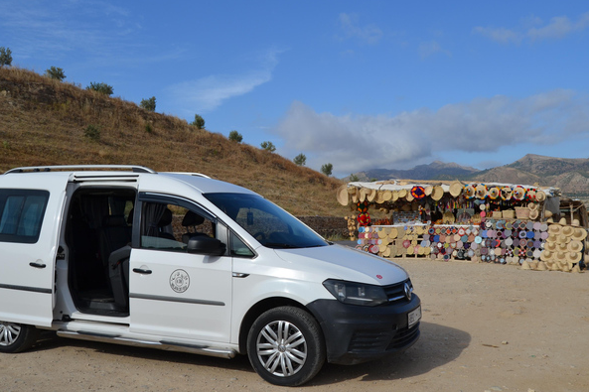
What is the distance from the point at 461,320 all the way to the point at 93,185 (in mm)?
5674

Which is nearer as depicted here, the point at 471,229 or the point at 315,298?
the point at 315,298

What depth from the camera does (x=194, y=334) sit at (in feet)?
17.2

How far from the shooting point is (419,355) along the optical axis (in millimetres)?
6143

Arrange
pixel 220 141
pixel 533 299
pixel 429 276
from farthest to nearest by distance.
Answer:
pixel 220 141 → pixel 429 276 → pixel 533 299

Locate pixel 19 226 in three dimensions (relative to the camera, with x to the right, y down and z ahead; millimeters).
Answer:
(-3141, 353, 6158)

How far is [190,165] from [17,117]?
44.2 feet

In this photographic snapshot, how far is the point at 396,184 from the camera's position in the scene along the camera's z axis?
2074cm

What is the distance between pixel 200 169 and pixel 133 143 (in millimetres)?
6318

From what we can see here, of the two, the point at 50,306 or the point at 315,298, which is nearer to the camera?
the point at 315,298

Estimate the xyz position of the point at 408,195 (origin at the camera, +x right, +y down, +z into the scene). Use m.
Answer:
(4.16, -0.03, 19.76)

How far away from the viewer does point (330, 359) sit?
4.88 metres

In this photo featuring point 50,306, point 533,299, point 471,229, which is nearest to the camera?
point 50,306

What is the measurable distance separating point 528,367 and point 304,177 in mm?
52058

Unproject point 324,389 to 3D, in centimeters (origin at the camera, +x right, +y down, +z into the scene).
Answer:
(27, 178, 495)

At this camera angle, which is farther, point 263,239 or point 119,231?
point 119,231

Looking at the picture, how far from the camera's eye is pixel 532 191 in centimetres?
1810

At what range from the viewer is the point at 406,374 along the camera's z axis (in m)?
5.44

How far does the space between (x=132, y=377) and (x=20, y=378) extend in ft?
3.51

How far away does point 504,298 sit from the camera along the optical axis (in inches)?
409

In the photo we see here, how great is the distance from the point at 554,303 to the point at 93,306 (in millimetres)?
7989

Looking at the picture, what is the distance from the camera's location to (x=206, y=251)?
5116 mm

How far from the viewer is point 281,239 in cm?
564
